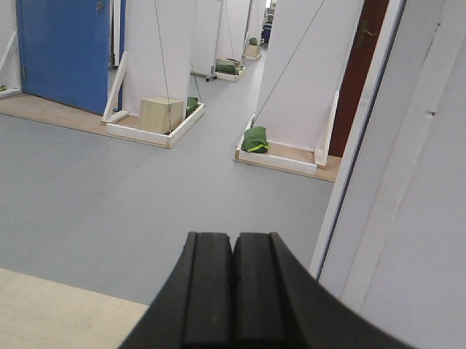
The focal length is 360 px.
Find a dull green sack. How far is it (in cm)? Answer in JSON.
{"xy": [255, 143], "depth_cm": 280.9}
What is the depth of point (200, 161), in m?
2.666
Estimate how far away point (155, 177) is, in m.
2.335
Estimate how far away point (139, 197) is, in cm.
208.4
